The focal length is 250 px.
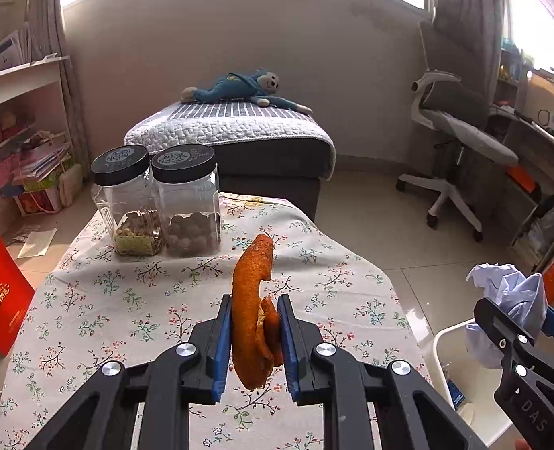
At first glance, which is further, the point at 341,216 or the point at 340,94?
the point at 340,94

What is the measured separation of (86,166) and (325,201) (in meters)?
1.25

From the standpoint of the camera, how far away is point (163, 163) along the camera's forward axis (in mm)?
304

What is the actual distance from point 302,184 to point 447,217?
93.6 cm

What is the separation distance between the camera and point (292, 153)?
24.20 inches

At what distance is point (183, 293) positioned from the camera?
1.064ft

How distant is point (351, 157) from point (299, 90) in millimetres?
483

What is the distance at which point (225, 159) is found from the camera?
607 millimetres

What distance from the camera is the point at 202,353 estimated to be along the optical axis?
74mm

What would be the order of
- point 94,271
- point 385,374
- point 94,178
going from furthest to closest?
1. point 94,271
2. point 94,178
3. point 385,374

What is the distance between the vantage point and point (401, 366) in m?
0.06

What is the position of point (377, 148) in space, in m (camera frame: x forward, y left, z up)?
(1.317, -0.590, 0.451)

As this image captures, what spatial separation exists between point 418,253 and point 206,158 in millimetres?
861

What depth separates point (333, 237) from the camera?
880 mm

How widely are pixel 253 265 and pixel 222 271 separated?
0.861 ft

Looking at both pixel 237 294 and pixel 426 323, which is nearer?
pixel 237 294

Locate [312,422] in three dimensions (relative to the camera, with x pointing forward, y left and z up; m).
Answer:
(0.202, -0.044, -0.210)

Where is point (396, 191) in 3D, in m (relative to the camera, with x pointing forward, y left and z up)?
(1.233, -0.650, 0.190)

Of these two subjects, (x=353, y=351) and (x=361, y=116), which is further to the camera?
(x=361, y=116)

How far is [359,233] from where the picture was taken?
90.8cm

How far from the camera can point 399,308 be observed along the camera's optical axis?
33.3cm

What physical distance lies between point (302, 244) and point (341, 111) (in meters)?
1.02

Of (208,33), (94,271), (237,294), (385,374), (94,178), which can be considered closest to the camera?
(385,374)
